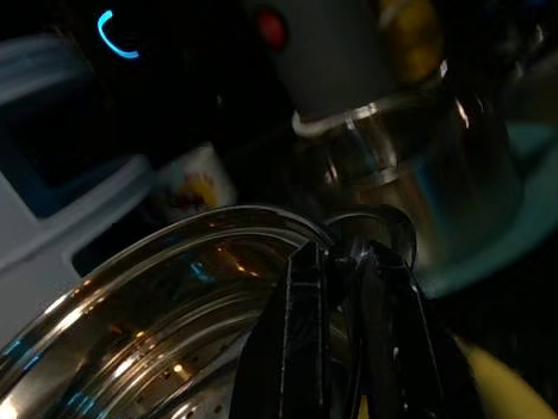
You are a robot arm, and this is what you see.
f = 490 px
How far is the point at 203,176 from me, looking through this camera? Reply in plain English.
In this image, the depth of the point at 203,176 is roughly 492 mm.
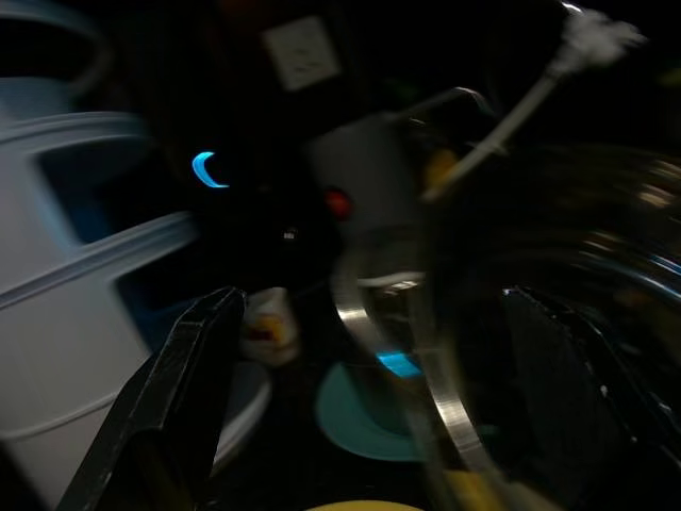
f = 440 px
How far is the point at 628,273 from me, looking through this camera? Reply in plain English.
In this image, the depth of the point at 628,273 is roughly 171 mm.
